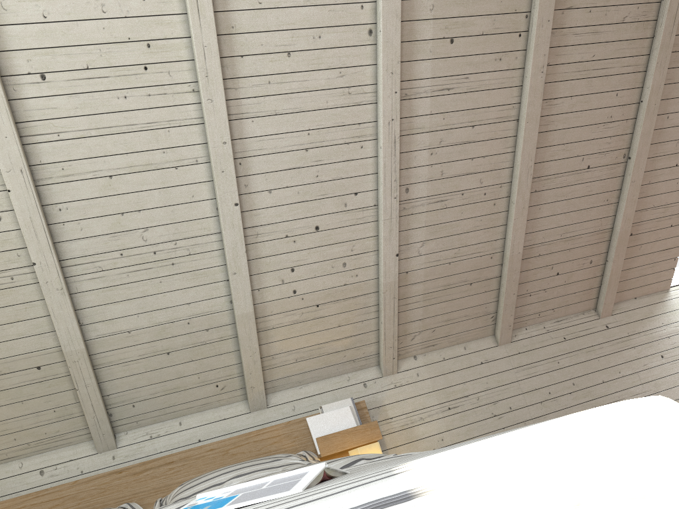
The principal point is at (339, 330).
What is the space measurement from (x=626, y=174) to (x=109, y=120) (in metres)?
2.13

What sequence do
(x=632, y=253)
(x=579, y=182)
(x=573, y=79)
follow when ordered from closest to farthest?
(x=573, y=79) < (x=579, y=182) < (x=632, y=253)

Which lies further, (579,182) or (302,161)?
(579,182)

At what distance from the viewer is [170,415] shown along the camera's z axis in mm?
2320

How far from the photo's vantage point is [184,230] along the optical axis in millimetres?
1991

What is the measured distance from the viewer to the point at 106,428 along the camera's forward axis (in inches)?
86.5

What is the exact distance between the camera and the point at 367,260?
2315mm

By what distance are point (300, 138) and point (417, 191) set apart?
1.71 ft

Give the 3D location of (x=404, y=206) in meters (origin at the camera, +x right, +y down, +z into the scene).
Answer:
(0.25, -0.48, 2.26)

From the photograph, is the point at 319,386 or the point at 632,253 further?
the point at 632,253

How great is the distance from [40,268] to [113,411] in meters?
0.64

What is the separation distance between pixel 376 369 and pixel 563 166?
1.17 meters

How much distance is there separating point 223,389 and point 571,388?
5.36 ft

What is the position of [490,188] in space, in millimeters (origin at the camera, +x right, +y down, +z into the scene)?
(612, -576, 2367)

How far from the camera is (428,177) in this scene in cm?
224

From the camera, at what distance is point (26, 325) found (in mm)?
1947

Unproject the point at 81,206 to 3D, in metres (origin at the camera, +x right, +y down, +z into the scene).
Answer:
(-0.81, -0.39, 1.83)

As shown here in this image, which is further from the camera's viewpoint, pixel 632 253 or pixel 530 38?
pixel 632 253

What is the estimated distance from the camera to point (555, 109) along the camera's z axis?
2302 millimetres

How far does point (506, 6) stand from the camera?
2031 millimetres

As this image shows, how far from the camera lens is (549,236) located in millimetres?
2604

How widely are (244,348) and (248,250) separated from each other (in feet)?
1.28

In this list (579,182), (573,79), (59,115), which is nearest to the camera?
(59,115)
